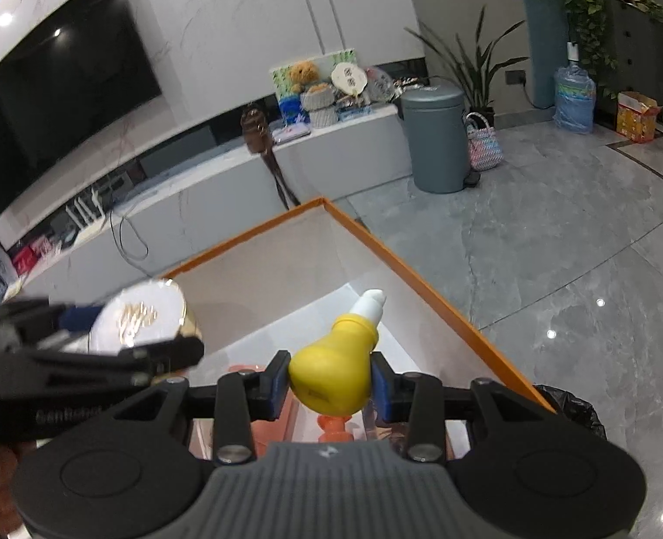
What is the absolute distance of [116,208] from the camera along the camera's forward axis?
132.4 centimetres

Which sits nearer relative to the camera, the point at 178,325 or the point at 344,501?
the point at 344,501

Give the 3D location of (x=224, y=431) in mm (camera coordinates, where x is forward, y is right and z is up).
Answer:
(64, -24, -36)

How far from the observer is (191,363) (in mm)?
161

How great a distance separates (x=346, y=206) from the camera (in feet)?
4.37

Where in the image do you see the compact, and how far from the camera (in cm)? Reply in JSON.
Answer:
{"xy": [140, 316], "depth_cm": 17.8}

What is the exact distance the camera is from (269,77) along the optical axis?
49.23 inches

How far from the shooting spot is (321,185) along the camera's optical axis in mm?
1333

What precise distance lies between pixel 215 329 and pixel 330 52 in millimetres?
1381

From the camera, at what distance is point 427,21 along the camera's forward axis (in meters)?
1.19

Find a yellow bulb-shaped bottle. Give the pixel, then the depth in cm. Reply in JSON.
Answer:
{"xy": [334, 372], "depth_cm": 11.2}

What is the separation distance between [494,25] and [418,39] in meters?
0.50

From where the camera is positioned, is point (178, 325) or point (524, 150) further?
point (524, 150)

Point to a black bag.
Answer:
(571,407)

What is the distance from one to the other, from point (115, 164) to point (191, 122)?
1.428 ft

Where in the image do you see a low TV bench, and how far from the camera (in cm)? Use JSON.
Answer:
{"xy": [249, 181], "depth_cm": 125.0}

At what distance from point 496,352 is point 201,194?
129.4cm

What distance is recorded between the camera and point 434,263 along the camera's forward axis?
95.1 cm

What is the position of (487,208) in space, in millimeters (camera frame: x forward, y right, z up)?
(1092, 569, 229)

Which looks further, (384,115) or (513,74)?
(513,74)

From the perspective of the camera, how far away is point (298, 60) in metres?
1.23
